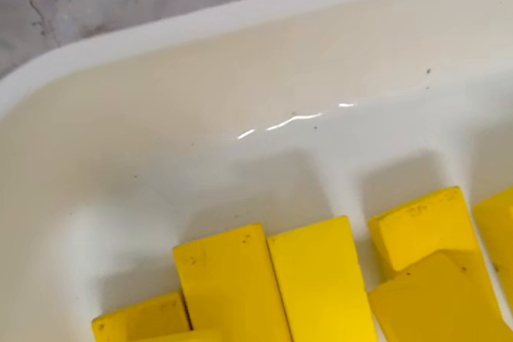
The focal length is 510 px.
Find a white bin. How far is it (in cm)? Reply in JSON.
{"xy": [479, 61], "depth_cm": 15.9}
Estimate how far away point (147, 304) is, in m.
0.16
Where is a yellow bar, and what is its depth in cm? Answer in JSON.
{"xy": [318, 267], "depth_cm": 15.1}
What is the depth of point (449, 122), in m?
0.17
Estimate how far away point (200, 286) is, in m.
0.15
